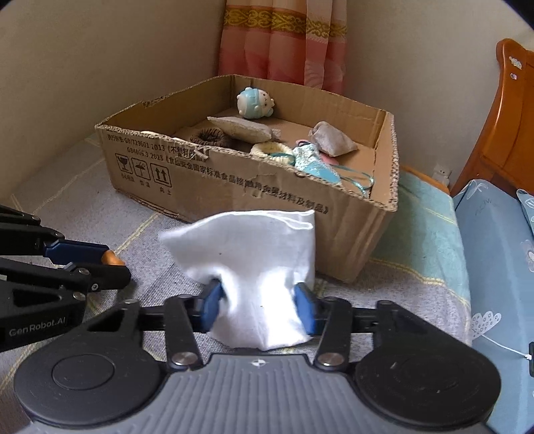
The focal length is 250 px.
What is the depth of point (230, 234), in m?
0.127
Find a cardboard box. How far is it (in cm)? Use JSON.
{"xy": [188, 181], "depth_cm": 17.3}
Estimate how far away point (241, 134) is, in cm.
24.1
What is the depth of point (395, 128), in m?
0.859
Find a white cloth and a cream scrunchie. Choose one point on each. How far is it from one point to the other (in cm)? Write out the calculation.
White cloth: pixel (258, 253), depth ≈ 12.9 cm
Cream scrunchie: pixel (264, 150), depth ≈ 24.3 cm
Gap across the image ≈ 9.3 cm
Depth gap = 24.3 − 12.9 = 11.4 cm
Straight-line distance = √(gap across the image² + depth gap²) = √(9.3² + 11.4²) = 14.7 cm
